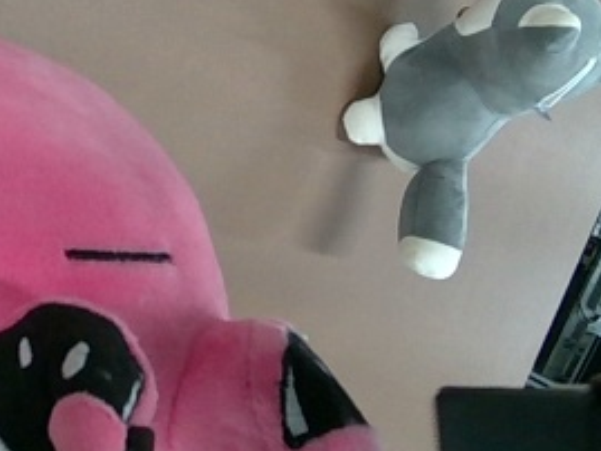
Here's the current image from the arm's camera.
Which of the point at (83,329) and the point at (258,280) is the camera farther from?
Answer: The point at (258,280)
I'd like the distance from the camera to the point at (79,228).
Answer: 19.8 centimetres
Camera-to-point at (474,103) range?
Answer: 72.2 centimetres
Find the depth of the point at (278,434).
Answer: 19.4 centimetres
